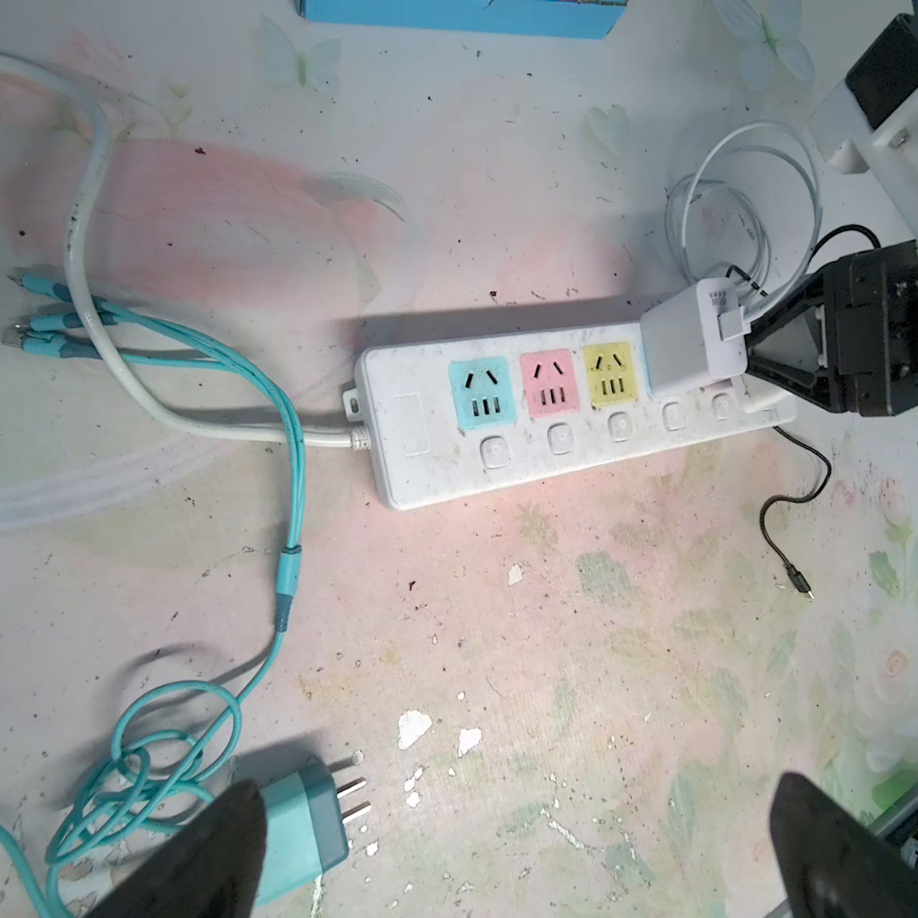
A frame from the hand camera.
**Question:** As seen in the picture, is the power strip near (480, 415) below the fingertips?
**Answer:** No.

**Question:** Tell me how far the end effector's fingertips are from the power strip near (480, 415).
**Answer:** About 19.9 centimeters.

